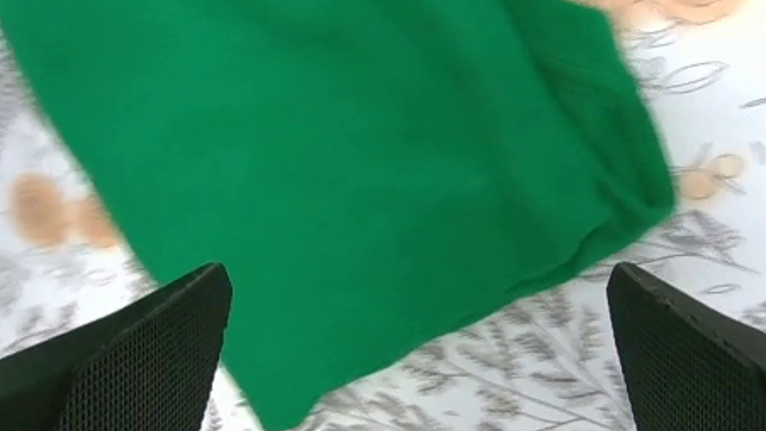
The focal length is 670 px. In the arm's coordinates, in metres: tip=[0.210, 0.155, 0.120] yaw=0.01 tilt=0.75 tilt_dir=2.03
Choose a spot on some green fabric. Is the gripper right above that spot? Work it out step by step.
Green fabric: pixel (308, 92)
Spot straight below the gripper: (507, 206)
Offset right in the picture ≈ -0.078 m
Offset up in the picture ≈ 0.035 m
Picture right, in the arm's axes = (cos(yaw), sin(yaw)) = (cos(0.01), sin(0.01)) = (1.000, 0.010)
Picture up, in the arm's axes = (-sin(yaw), cos(yaw)) = (-0.010, 1.000)
Move = offset right × picture right + offset up × picture up = -0.078 × (1.000, 0.010) + 0.035 × (-0.010, 1.000) = (-0.078, 0.034) m
Target = tip + move = (0.210, 0.155) + (-0.078, 0.034) = (0.132, 0.189) m
Distance to move = √((-0.078)² + 0.034²) = 0.085 m
Lined up (within 0.02 m)? 0.085 ≥ 0.02, so no
